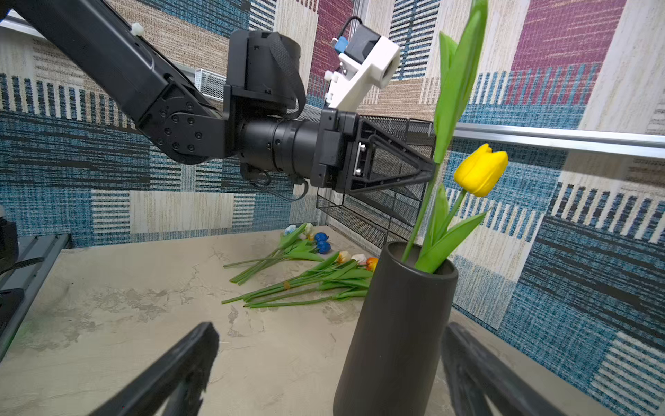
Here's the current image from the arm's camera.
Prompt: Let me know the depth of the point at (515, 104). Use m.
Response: 0.487 metres, roughly.

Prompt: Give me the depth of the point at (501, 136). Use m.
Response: That's 0.474 metres.

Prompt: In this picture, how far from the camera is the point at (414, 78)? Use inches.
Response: The point at (414, 78) sits about 26.1 inches away.

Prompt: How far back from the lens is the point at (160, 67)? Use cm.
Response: 21.6 centimetres.

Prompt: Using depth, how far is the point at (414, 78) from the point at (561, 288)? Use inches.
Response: My estimate is 22.4 inches.

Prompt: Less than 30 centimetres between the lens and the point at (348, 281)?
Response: No

